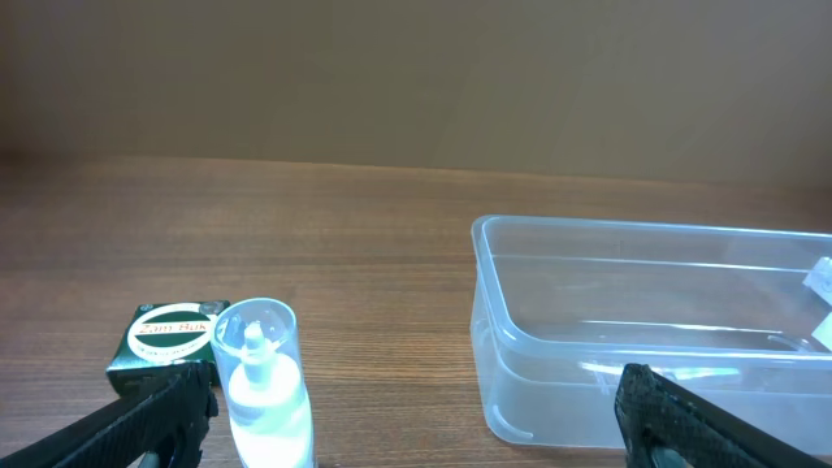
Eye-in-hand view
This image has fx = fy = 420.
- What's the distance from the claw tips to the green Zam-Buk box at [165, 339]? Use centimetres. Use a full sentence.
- The distance separating the green Zam-Buk box from the fingertips is 25.3 cm.
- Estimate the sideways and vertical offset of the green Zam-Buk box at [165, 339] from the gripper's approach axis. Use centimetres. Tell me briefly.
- It's 16.8 cm left and 11.5 cm down.
